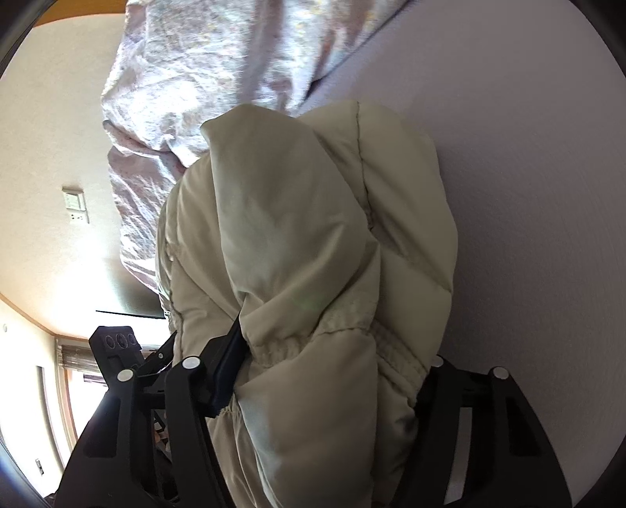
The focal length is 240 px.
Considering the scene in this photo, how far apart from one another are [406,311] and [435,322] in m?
0.012

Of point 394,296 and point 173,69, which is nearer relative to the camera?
point 394,296

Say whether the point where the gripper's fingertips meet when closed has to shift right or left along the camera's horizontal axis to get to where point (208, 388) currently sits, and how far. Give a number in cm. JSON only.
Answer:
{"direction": "left", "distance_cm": 3.5}

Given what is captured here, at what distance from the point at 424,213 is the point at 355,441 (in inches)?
3.31

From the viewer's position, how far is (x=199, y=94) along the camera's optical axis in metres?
0.241

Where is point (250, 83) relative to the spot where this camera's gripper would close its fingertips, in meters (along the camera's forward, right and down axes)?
(0.090, -0.072, -0.231)

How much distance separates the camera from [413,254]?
8.5 centimetres

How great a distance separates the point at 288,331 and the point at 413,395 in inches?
1.90

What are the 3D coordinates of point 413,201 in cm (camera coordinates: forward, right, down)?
(8.7, 3.9, -2.0)

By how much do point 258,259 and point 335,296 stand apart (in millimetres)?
29

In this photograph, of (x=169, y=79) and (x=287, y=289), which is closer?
(x=287, y=289)

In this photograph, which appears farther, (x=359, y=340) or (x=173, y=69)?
(x=173, y=69)

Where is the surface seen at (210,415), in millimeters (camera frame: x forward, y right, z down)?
(59, -32, 51)

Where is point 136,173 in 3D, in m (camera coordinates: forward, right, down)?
(0.326, -0.309, -0.140)

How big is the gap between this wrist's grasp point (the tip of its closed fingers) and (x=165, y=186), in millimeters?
371

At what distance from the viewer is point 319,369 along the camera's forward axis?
65 mm

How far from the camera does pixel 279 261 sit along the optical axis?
80mm

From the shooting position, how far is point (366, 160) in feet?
0.310

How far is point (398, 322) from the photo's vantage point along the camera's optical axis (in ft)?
0.257

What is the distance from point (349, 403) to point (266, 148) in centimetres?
9.0

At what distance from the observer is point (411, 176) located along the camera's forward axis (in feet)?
0.294

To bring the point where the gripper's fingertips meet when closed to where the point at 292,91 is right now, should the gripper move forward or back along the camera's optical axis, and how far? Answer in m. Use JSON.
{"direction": "forward", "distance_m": 0.115}

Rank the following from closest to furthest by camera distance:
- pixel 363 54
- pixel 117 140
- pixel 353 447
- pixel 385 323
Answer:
pixel 353 447 < pixel 385 323 < pixel 363 54 < pixel 117 140

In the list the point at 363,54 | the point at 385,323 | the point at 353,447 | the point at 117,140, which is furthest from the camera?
the point at 117,140

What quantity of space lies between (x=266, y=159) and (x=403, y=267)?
0.063 metres

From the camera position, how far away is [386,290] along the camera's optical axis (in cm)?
8.2

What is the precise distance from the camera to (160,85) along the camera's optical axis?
0.226 metres
